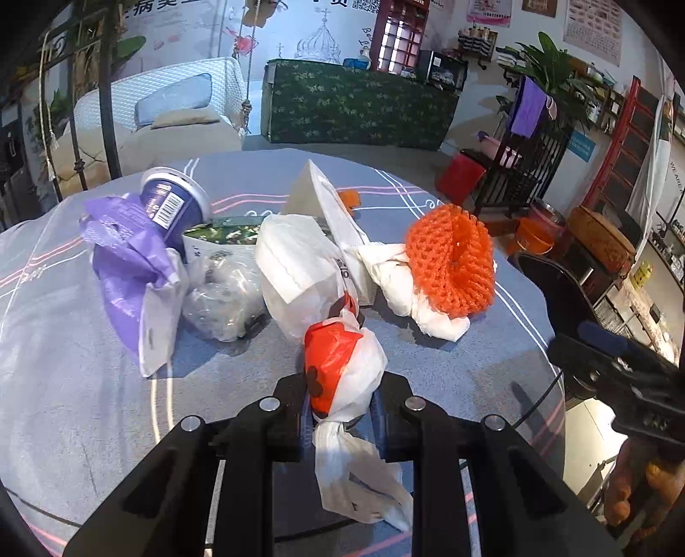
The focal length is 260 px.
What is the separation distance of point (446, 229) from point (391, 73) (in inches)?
99.82

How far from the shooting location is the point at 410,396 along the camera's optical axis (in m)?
0.082

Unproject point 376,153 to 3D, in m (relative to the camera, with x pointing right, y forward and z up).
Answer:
(0.264, 1.990, 1.131)

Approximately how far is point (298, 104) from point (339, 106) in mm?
340

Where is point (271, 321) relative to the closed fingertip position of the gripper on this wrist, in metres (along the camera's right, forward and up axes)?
(-0.053, 0.054, 0.011)

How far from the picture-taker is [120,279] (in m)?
0.130

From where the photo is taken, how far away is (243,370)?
5.98 inches

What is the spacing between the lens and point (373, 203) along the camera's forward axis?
12.81 inches

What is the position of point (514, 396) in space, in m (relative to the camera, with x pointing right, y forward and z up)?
(0.127, 0.156, -0.081)

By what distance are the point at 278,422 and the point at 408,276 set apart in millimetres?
144

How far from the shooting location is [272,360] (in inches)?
6.36

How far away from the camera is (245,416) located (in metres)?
0.068

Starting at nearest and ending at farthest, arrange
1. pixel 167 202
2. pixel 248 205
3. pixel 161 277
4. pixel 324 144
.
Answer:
pixel 161 277
pixel 167 202
pixel 248 205
pixel 324 144

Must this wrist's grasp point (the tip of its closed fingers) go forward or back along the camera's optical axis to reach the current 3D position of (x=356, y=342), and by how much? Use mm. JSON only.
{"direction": "back", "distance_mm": 42}

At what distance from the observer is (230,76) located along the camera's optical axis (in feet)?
3.524

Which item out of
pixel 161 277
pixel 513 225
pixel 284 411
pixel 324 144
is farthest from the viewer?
pixel 324 144

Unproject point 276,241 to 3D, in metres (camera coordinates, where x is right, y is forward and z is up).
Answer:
(-0.029, 0.109, 0.020)

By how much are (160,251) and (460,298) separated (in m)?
0.197

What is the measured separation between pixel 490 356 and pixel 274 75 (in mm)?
2147

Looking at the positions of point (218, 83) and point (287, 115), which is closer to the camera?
point (218, 83)

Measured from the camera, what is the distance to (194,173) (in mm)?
336

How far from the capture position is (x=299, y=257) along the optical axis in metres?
0.108

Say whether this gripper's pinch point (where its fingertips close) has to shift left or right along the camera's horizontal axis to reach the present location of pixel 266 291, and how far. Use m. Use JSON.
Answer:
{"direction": "left", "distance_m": 0.032}

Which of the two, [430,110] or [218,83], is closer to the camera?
[218,83]

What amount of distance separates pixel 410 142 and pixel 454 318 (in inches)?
102.94

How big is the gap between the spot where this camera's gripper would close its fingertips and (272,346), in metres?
0.062

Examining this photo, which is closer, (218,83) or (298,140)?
(218,83)
